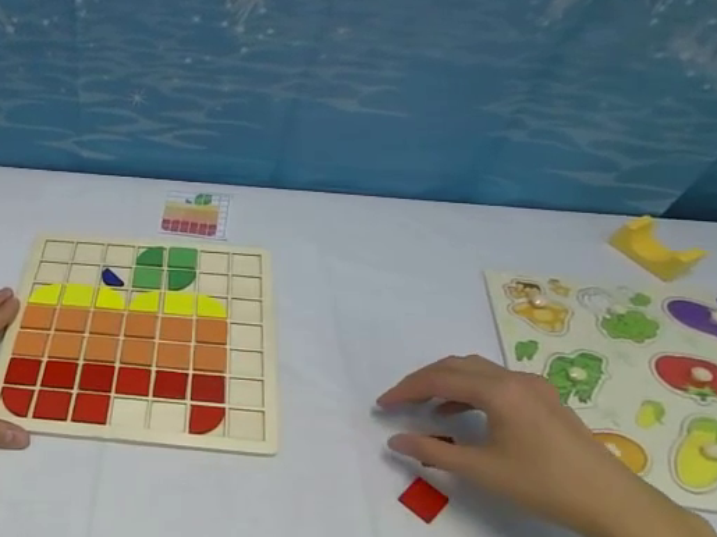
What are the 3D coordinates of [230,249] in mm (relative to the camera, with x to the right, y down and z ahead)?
(-115, -19, 614)

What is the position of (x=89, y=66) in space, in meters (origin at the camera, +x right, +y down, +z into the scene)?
(-0.228, -0.200, 0.544)

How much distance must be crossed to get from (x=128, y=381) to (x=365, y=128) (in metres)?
0.348

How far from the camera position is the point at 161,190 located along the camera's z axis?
2.163ft

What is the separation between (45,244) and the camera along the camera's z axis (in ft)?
1.852

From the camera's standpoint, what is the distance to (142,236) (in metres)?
0.601

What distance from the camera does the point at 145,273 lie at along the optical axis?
56.9cm

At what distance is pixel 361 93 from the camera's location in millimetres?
628

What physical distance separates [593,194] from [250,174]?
33.4 cm

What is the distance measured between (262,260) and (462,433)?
22.4cm

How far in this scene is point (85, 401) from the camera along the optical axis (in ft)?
1.539

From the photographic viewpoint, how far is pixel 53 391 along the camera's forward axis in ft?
1.530

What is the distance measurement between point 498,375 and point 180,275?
0.267 metres

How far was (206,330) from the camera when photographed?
0.542 metres

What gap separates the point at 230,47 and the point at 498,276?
0.329 m

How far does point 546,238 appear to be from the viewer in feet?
2.389

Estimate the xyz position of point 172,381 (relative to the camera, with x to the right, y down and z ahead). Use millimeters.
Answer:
(-140, 99, 503)

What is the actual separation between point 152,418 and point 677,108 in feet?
1.733
